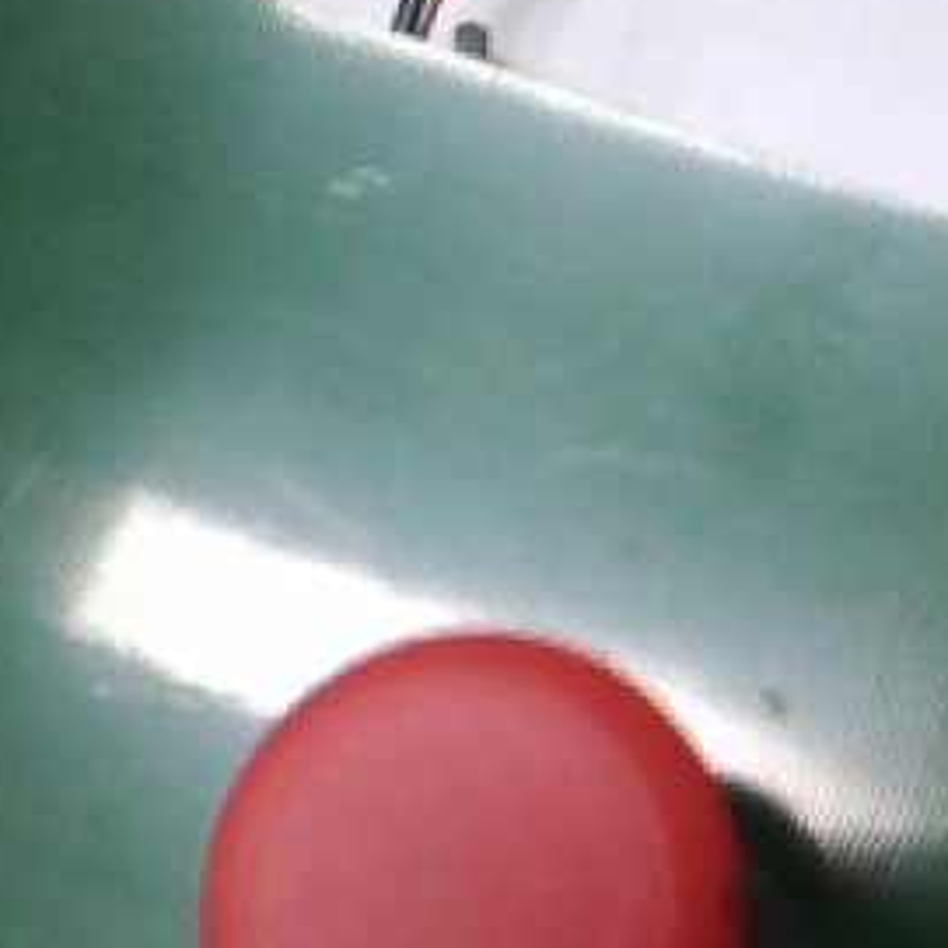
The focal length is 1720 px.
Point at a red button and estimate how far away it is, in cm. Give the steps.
Position in the image: (480, 890)
Endpoints: (204, 921), (743, 921)
Apparent span = 743 - 204 = 539 px
Real span ≈ 3.6 cm
Depth = focal length × real span / apparent span = 1720 × 3.6 / 539 = 11.5 cm
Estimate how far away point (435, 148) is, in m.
0.20
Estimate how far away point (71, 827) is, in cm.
19.8
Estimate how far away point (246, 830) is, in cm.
11.6
